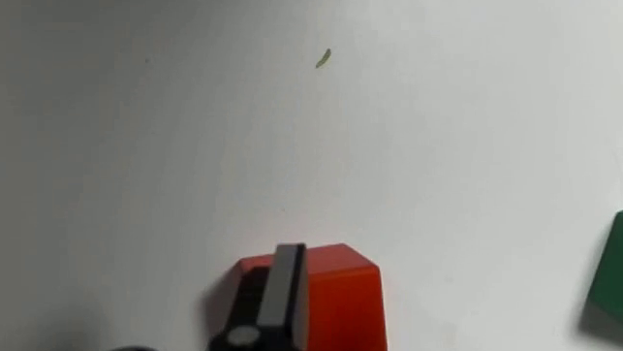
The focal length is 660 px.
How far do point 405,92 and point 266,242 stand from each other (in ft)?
0.311

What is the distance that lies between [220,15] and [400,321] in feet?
0.534

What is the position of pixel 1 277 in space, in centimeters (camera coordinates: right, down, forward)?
(-12.5, 4.2, 27.7)

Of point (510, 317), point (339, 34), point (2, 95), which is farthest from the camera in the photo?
point (510, 317)

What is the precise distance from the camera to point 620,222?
332 mm

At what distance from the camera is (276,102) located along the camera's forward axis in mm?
297

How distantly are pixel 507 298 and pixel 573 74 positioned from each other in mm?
117

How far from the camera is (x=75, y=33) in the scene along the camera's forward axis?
278 mm

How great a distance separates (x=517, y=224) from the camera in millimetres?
325

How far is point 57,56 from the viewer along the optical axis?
0.277 metres

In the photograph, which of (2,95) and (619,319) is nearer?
(2,95)

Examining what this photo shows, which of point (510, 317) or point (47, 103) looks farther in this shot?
point (510, 317)

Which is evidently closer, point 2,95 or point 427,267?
point 2,95

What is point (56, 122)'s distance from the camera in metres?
0.278

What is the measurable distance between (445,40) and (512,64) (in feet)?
0.121

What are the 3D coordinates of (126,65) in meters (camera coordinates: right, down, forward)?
(-0.077, -0.046, 0.283)

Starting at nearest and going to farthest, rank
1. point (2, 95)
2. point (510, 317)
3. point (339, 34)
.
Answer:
point (2, 95) → point (339, 34) → point (510, 317)

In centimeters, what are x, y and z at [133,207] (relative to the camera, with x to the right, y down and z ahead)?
(-7.5, 1.4, 28.6)

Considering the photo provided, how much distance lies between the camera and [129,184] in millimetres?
285

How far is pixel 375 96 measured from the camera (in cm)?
30.6

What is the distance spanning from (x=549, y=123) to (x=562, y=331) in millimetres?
107

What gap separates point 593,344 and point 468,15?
18.2 centimetres

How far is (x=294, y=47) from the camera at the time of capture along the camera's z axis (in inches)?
11.70
